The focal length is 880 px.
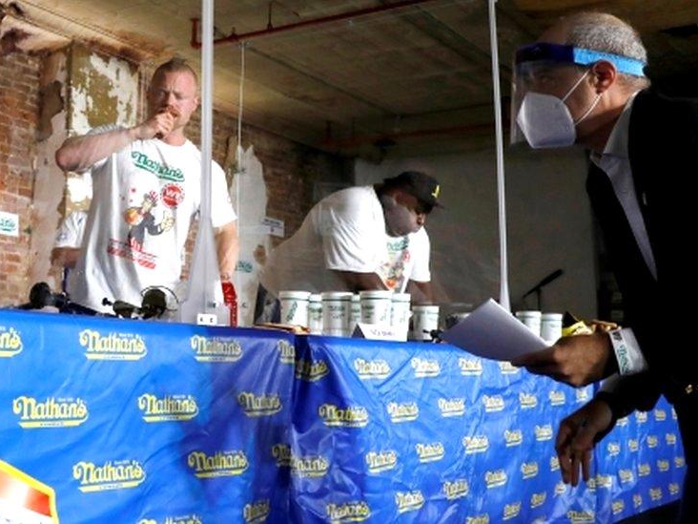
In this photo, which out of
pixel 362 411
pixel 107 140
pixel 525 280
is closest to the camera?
pixel 362 411

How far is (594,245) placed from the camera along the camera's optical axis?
828 centimetres

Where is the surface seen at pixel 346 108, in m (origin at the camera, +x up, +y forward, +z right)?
(1.20, 6.88, -0.02)

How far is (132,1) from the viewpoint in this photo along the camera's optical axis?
228 inches

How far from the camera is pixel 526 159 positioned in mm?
8045

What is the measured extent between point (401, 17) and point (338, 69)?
3.19 feet

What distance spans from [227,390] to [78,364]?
0.34 m

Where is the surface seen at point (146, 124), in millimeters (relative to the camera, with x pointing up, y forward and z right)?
(373, 2385, -551)

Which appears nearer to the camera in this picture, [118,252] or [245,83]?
[118,252]

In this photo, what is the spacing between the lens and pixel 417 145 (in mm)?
6000

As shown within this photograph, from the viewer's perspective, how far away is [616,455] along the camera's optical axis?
316 cm

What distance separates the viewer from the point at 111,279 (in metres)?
2.60

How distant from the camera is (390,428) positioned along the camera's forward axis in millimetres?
1925

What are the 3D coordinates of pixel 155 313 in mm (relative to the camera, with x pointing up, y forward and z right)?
(-104, 1781, -392)

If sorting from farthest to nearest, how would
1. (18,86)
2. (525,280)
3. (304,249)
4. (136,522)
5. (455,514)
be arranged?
1. (525,280)
2. (18,86)
3. (304,249)
4. (455,514)
5. (136,522)

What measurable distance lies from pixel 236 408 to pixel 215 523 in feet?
0.64

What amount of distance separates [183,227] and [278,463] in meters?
1.22

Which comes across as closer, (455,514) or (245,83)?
(455,514)

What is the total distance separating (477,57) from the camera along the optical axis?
664 cm

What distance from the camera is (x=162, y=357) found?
1.40 m

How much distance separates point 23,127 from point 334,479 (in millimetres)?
5088

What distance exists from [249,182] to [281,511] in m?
5.29

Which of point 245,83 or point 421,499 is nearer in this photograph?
point 421,499
